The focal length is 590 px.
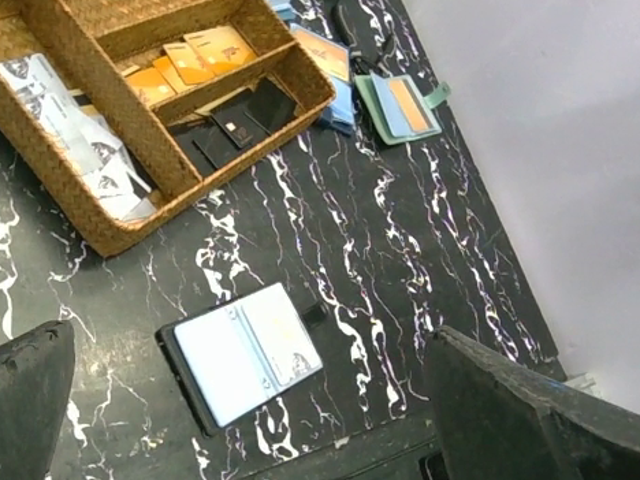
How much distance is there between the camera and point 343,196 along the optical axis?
2.421ft

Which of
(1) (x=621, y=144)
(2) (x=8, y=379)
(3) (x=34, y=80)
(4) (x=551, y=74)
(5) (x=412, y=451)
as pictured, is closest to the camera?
(2) (x=8, y=379)

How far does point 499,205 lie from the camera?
946 millimetres

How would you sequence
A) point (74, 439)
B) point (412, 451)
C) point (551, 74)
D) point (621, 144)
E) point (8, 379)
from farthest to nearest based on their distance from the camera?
point (551, 74) → point (621, 144) → point (412, 451) → point (74, 439) → point (8, 379)

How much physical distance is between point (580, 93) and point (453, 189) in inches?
8.35

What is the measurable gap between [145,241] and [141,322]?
80 millimetres

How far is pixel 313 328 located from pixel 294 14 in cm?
45.6

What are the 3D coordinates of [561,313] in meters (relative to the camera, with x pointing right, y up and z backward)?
(0.351, -0.109, -0.903)

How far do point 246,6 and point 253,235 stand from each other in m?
0.289

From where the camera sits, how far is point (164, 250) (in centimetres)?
55.0

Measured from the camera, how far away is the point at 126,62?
1.993 ft

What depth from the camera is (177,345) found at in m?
0.511

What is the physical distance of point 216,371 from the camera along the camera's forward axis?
0.521m

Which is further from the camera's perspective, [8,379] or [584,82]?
[584,82]

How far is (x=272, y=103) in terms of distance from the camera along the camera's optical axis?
0.713 m

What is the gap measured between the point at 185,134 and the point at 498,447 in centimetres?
55.6

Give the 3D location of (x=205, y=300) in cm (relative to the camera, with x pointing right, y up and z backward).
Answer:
(-11.0, -5.7, -55.6)

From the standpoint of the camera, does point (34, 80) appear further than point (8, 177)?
Yes

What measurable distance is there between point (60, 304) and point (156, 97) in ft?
0.809

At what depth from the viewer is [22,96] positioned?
1.688 ft

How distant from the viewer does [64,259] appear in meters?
0.485

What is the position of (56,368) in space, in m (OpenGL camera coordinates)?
(-0.060, -0.029, -0.129)

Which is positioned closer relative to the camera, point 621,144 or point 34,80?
point 34,80
